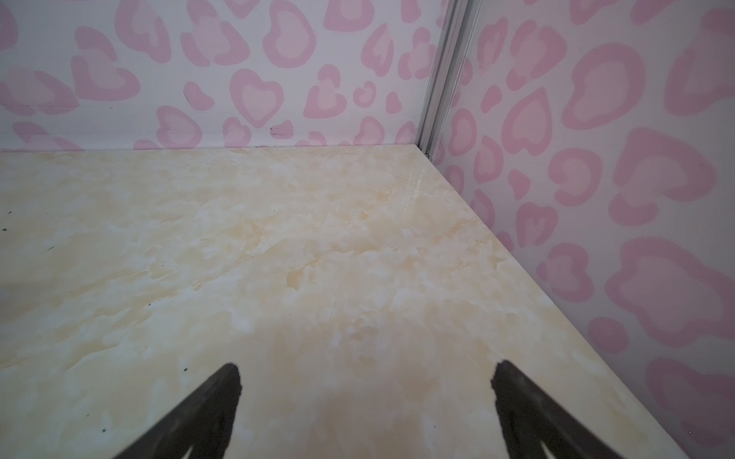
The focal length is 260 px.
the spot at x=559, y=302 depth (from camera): 0.31 m
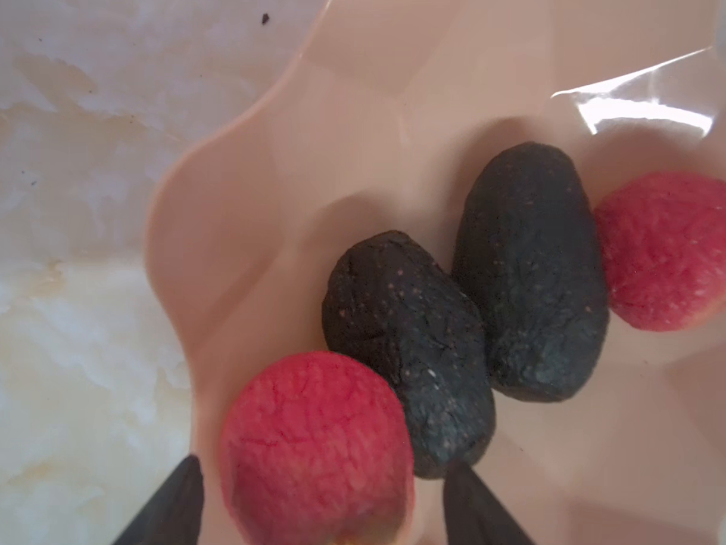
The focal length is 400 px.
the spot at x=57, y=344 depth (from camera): 0.15 m
